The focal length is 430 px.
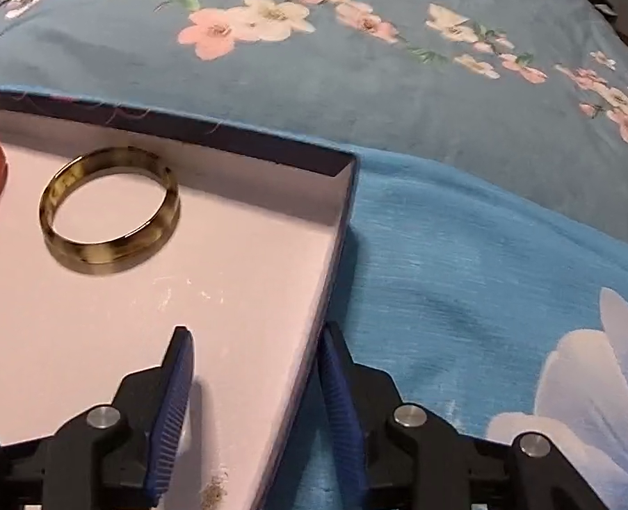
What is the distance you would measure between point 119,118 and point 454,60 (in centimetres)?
42.4

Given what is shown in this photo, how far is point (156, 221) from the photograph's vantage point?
0.513 feet

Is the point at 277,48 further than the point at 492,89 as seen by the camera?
No

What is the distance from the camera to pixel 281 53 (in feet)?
1.212

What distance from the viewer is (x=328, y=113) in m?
0.338

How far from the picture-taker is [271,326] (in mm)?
147

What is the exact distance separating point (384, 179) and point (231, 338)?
99 mm

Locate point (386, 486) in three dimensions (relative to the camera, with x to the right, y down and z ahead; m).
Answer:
(0.014, 0.040, 0.066)

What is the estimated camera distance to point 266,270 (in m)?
0.160

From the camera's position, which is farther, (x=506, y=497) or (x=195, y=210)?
(x=195, y=210)

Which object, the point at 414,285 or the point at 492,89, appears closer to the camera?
the point at 414,285

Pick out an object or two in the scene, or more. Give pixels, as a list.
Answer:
- tortoiseshell bangle (110, 211)

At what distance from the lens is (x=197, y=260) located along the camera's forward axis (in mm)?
159

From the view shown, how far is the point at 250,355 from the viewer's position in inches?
5.51

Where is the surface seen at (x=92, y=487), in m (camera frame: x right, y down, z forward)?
(-0.035, 0.039, 0.056)

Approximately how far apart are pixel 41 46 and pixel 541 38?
762 millimetres

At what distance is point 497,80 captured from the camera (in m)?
0.446

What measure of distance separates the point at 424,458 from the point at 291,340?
8.2 cm
